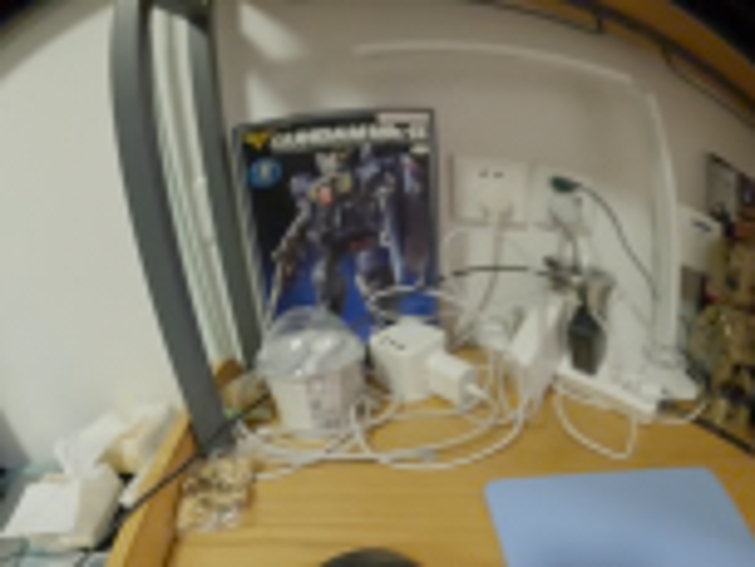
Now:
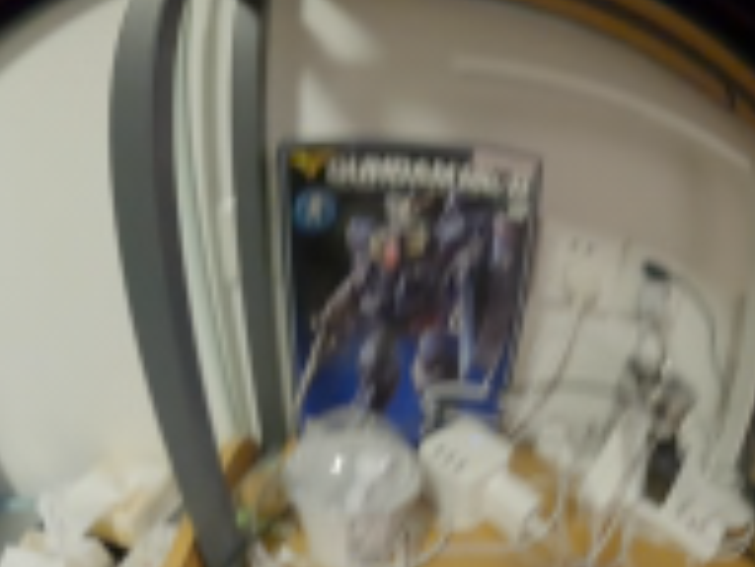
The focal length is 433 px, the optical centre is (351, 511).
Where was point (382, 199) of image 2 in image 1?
[313, 158]
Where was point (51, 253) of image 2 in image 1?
[57, 238]
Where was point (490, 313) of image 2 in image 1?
[412, 230]
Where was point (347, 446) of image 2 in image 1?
[304, 334]
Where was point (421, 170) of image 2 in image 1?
[340, 132]
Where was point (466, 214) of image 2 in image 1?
[379, 158]
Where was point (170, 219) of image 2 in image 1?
[161, 181]
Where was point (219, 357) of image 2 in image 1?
[204, 300]
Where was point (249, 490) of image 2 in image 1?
[233, 390]
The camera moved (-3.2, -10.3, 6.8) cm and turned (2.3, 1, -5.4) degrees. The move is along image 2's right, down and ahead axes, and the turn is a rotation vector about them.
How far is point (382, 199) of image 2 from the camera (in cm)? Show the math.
In image 1: (313, 158)
Lens distortion: too large to triangulate
Estimated depth ≈ 25.0 cm
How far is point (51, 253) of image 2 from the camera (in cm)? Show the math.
In image 1: (57, 238)
Lens distortion: too large to triangulate
Estimated depth ≈ 34.1 cm
